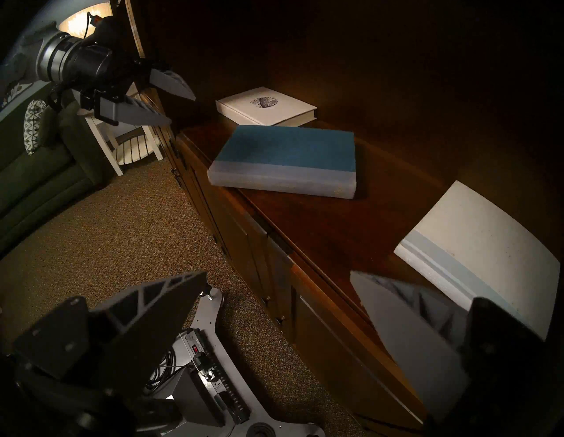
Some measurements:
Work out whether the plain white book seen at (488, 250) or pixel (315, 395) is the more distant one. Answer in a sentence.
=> That's pixel (315, 395).
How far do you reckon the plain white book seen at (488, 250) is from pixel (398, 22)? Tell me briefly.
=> Close to 14.0 inches.
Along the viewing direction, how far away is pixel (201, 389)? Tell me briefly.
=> Approximately 26.0 inches.
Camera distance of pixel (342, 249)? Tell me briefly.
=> 10.9 inches from the camera.
